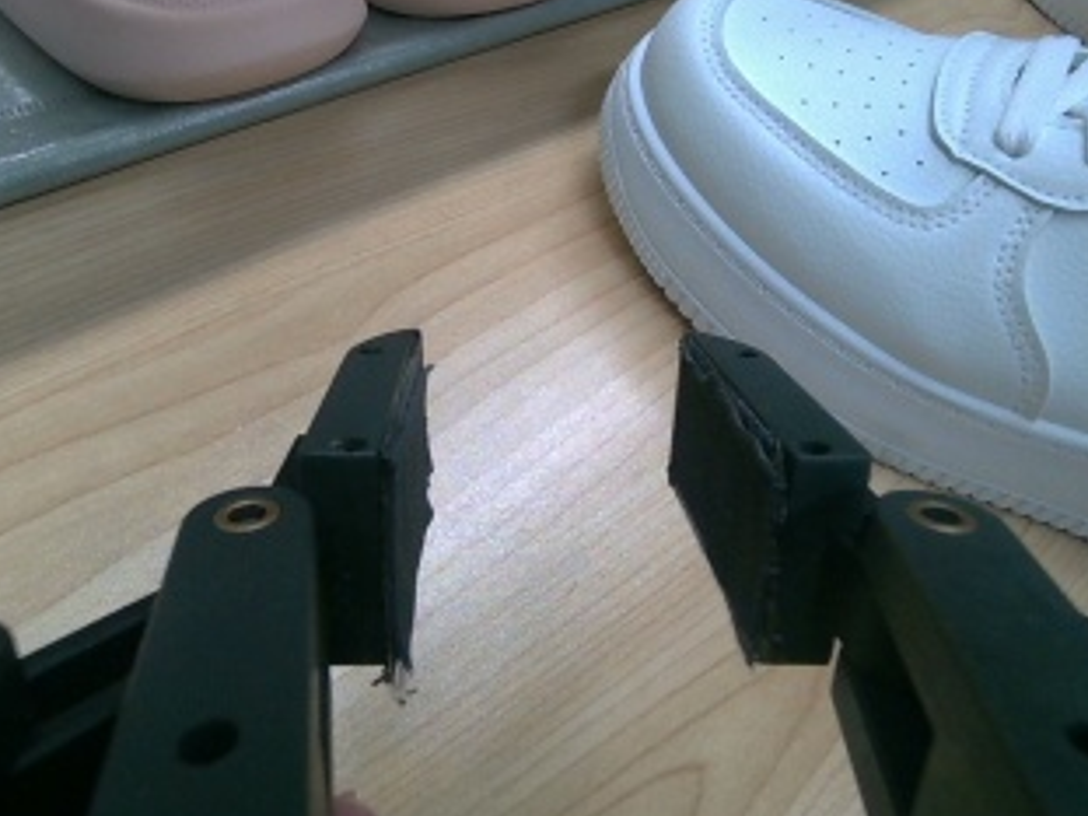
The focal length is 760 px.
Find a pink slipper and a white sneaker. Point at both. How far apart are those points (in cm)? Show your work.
Pink slipper: pixel (162, 43), depth ≈ 18.5 cm
White sneaker: pixel (942, 222), depth ≈ 16.5 cm
Gap in the image plane ≈ 18.6 cm
Depth gap = 18.5 - 16.5 = 2.0 cm
Total distance = sqrt(gap in the image plane^2 + depth gap^2) = sqrt(18.6^2 + 2.0^2) = 18.7 cm
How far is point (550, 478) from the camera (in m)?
0.176
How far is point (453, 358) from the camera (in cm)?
18.8
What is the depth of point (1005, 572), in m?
0.064
